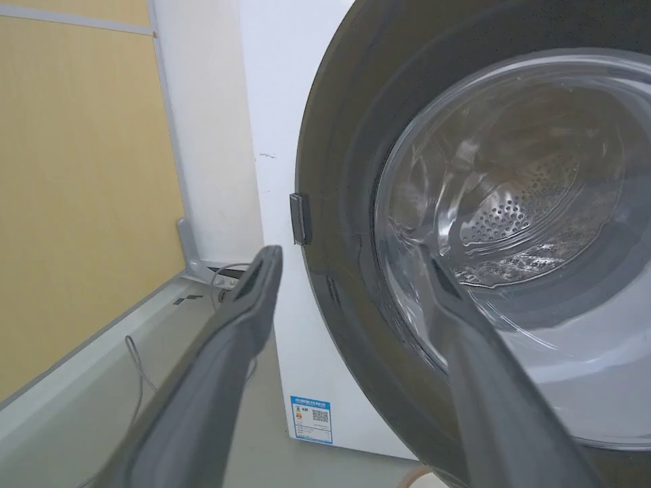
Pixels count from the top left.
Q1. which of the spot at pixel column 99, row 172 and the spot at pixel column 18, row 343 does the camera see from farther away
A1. The spot at pixel column 99, row 172

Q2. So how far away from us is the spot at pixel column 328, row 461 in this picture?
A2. 59.7 cm

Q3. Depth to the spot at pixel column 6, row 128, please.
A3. 62.4 cm

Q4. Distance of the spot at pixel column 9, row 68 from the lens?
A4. 60.8 cm

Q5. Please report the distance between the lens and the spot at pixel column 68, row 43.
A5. 69.4 cm

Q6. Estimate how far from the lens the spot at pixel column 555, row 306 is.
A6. 38.7 cm

